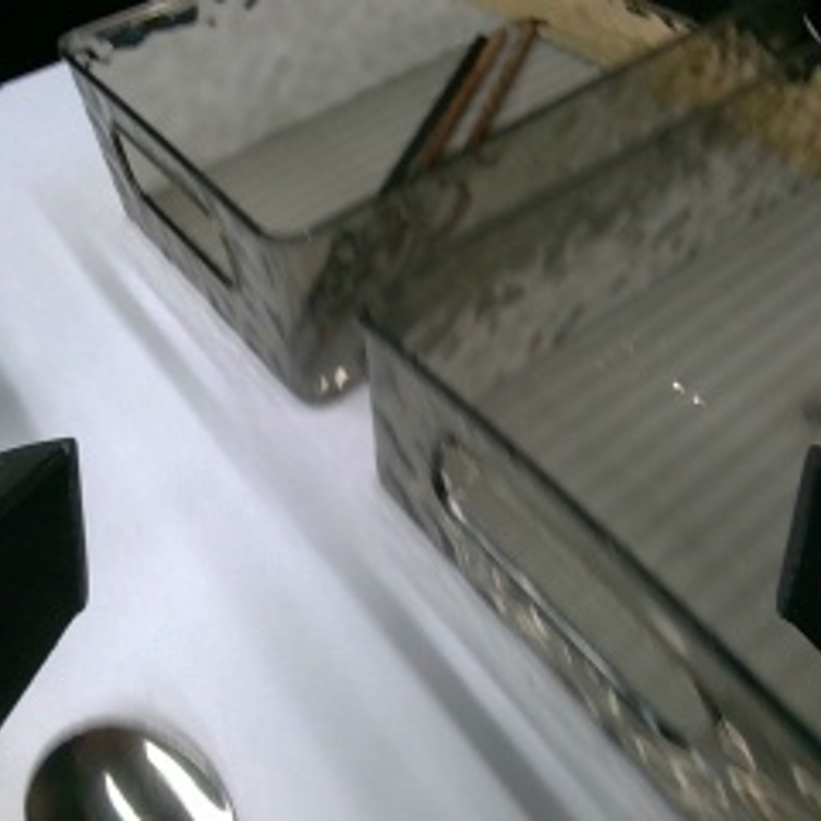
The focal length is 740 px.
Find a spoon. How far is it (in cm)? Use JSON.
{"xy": [121, 774], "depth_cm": 18.2}
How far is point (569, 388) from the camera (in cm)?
25.6
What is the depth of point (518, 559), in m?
0.18
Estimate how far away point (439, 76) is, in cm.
37.8
